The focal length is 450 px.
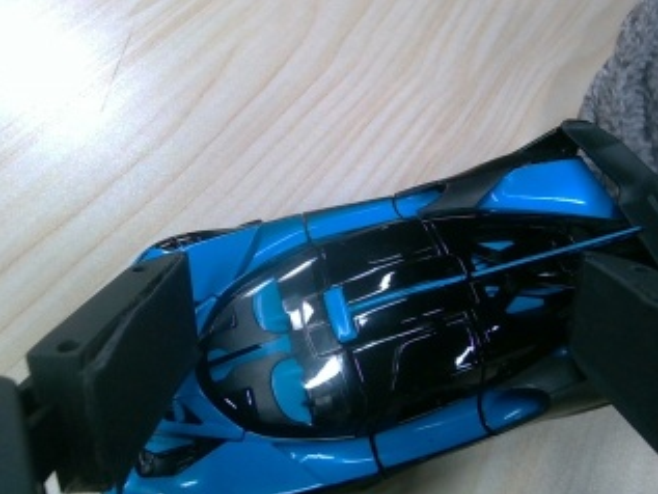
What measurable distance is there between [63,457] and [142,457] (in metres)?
0.031

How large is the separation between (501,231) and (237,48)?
127 mm

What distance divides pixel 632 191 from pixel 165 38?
0.557ft

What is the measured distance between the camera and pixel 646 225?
0.355 ft

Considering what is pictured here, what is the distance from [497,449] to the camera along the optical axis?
0.371ft

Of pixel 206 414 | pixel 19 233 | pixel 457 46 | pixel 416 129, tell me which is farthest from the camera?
pixel 457 46

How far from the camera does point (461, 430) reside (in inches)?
3.67

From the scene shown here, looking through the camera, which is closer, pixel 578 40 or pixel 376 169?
pixel 376 169

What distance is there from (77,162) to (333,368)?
0.114 metres

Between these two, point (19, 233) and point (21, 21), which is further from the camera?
point (21, 21)

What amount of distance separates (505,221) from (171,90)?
0.414ft

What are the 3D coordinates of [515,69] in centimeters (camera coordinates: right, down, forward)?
(7.4, -7.0, 17.5)

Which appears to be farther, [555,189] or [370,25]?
[370,25]

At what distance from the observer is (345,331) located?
91 mm

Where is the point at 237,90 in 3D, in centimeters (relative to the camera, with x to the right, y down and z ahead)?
(-3.3, -5.8, 16.6)

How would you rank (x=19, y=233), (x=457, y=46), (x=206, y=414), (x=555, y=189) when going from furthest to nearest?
(x=457, y=46) → (x=19, y=233) → (x=555, y=189) → (x=206, y=414)

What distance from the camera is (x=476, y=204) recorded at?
0.114m

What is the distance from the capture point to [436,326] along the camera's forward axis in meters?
0.093

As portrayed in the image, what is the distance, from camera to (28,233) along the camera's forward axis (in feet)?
0.451

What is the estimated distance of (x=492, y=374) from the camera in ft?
0.307

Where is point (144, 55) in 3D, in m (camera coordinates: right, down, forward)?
(-0.071, -0.074, 0.173)

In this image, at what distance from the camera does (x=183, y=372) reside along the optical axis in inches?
3.64

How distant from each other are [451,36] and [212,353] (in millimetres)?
157
